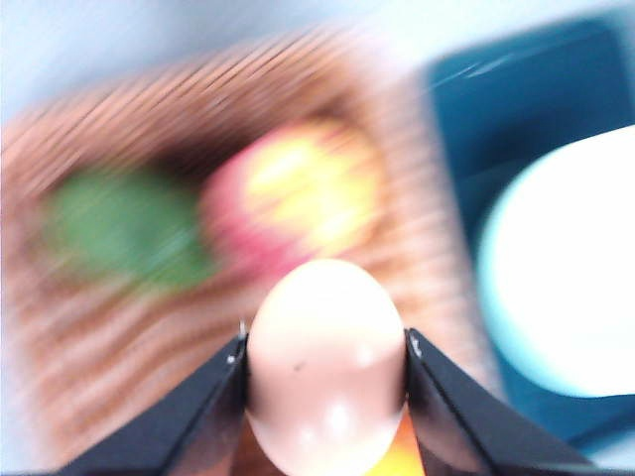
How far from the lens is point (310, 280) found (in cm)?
11.6

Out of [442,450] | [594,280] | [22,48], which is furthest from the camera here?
[594,280]

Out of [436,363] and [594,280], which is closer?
[436,363]

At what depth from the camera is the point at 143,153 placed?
23.7cm

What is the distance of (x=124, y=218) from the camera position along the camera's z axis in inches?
8.12

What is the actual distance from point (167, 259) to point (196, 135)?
6.8cm

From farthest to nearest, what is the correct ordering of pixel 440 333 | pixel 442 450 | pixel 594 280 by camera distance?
1. pixel 594 280
2. pixel 440 333
3. pixel 442 450

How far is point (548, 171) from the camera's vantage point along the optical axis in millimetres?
252

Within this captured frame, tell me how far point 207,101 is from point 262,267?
3.37 inches

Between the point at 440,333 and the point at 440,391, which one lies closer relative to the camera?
the point at 440,391

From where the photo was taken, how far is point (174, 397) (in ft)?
0.299

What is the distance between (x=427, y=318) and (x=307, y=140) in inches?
4.22

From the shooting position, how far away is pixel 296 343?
0.108 m

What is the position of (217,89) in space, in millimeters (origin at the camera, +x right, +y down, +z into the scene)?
(-53, -70, 214)

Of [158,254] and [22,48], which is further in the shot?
[22,48]

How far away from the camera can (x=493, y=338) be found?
11.60 inches

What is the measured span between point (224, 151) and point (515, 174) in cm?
18.9

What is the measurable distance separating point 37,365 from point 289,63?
184 millimetres

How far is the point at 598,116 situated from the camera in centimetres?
30.9

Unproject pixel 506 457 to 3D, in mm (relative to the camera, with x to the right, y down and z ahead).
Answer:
(28, 35, 72)

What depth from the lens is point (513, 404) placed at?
29.4 centimetres

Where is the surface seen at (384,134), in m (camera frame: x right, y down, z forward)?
(0.027, -0.052, 0.226)

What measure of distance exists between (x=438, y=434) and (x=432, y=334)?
0.137 metres
